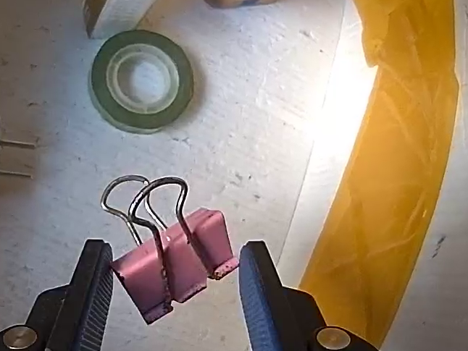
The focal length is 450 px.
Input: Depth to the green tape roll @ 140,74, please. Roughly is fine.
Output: 8 in
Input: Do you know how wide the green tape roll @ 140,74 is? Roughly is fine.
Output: 2 in
